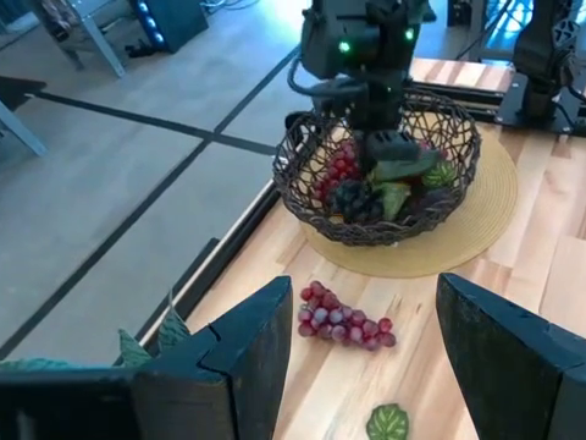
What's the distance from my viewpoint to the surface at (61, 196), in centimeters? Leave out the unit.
241.4
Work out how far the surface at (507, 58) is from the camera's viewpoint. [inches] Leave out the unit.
76.9
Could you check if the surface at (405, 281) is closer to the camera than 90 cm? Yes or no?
yes
